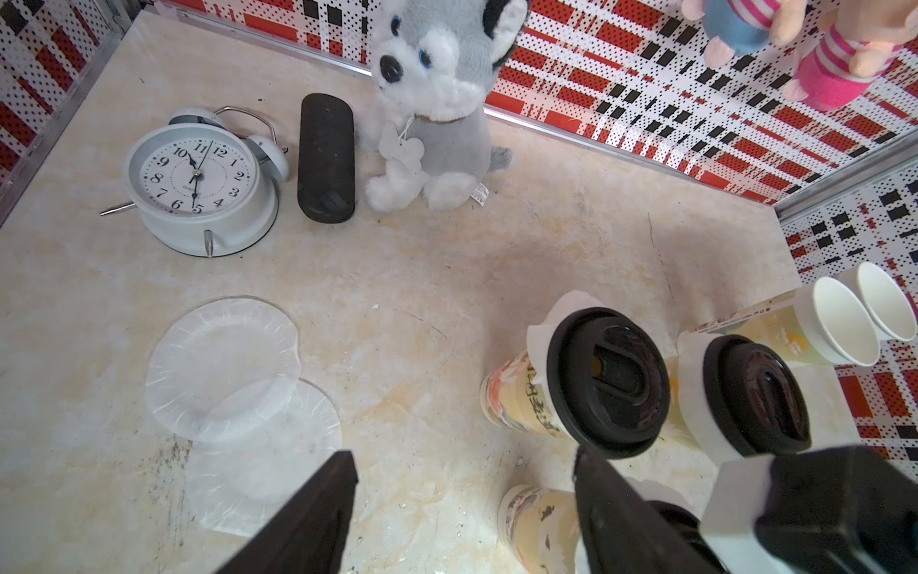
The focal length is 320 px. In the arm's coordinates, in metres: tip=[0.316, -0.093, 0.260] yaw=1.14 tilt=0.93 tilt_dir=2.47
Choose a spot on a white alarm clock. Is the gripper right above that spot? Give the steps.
White alarm clock: at (199, 190)
Spot straight below the gripper: (384, 447)
Error right in the picture ≈ -0.194 m
Error up in the picture ≈ 0.205 m
Picture right, in the arm's axes = (cos(yaw), sin(yaw)) = (cos(1.14), sin(1.14)) = (0.418, 0.909)
Picture up, in the arm's axes = (-sin(yaw), cos(yaw)) = (-0.909, 0.418)
Move = error right × picture right + error up × picture up = -0.194 × (0.418, 0.909) + 0.205 × (-0.909, 0.418) = (-0.267, -0.091) m
Target = tip + move = (0.316, -0.093) + (-0.267, -0.091) = (0.049, -0.184) m
Length of the move = √((-0.267)² + (-0.091)²) = 0.282 m
Lined up (within 0.02 m)? 0.282 ≥ 0.02, so no
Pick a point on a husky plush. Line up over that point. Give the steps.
Husky plush: at (436, 99)
Spot straight below the gripper: (384, 447)
Error right in the picture ≈ 0.004 m
Error up in the picture ≈ 0.260 m
Picture right, in the arm's axes = (cos(yaw), sin(yaw)) = (cos(1.14), sin(1.14)) = (0.418, 0.909)
Picture up, in the arm's axes = (-sin(yaw), cos(yaw)) = (-0.909, 0.418)
Move = error right × picture right + error up × picture up = 0.004 × (0.418, 0.909) + 0.260 × (-0.909, 0.418) = (-0.235, 0.112) m
Target = tip + move = (0.316, -0.093) + (-0.235, 0.112) = (0.081, 0.019) m
Length of the move = √((-0.235)² + 0.112²) = 0.260 m
Lined up before moving (within 0.02 m)? 0.260 ≥ 0.02, so no
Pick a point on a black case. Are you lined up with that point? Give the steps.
Black case: at (326, 159)
Spot straight below the gripper: (384, 447)
Error right in the picture ≈ -0.095 m
Error up in the picture ≈ 0.273 m
Picture right, in the arm's axes = (cos(yaw), sin(yaw)) = (cos(1.14), sin(1.14)) = (0.418, 0.909)
Picture up, in the arm's axes = (-sin(yaw), cos(yaw)) = (-0.909, 0.418)
Move = error right × picture right + error up × picture up = -0.095 × (0.418, 0.909) + 0.273 × (-0.909, 0.418) = (-0.288, 0.028) m
Target = tip + move = (0.316, -0.093) + (-0.288, 0.028) = (0.028, -0.065) m
Length of the move = √((-0.288)² + 0.028²) = 0.289 m
Lined up (within 0.02 m)? 0.289 ≥ 0.02, so no
